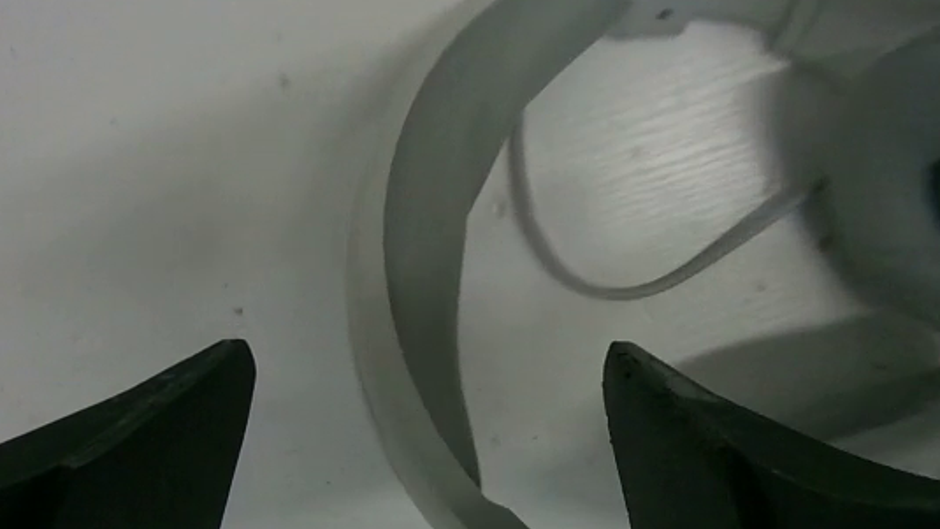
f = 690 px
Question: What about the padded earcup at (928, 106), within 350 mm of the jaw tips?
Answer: yes

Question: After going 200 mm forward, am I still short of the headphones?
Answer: no

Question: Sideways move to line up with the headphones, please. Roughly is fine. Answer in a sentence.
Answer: I'd say 142 mm to the right.

